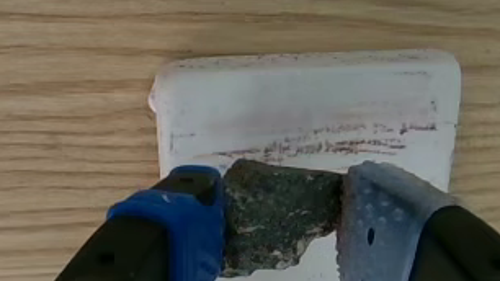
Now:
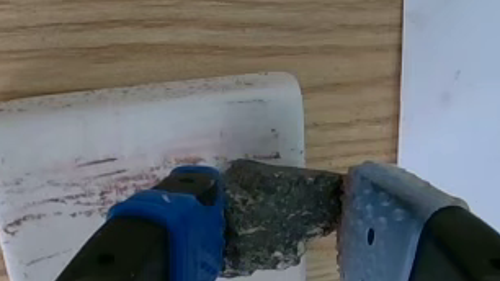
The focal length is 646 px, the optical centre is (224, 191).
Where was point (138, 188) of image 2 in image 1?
[301, 148]
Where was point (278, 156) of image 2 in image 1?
[433, 127]
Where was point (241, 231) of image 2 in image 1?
moved
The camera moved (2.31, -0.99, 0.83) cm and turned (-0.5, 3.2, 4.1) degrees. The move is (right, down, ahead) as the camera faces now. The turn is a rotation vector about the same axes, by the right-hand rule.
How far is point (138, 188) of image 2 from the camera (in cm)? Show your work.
Match in image 1: (301, 148)
Lens distortion: small
With the camera's turn undone = (301, 148) rotated by (0.5, -3.2, -4.1) degrees = (261, 138)
Parallax in x = 261 - 138 = 123 px
Pixels from centre = 261 - 224 = 37 px
Depth = (focal length * move right - pixels from centre * move ahead) / parallax = (646 * 2.31 - 37 * 0.83) / 123 = (1492.26 - 30.71) / 123 = 1461.55 / 123 = 11.9 cm
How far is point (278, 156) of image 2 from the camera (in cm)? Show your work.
Match in image 1: (433, 127)
Lens distortion: small
With the camera's turn undone = (433, 127) rotated by (0.5, -3.2, -4.1) degrees = (389, 109)
Parallax in x = 389 - 278 = 111 px
Pixels from centre = 389 - 224 = 165 px
Depth = (focal length * move right - pixels from centre * move ahead) / parallax = (646 * 2.31 - 165 * 0.83) / 111 = (1492.26 - 136.95) / 111 = 1355.31 / 111 = 12.2 cm
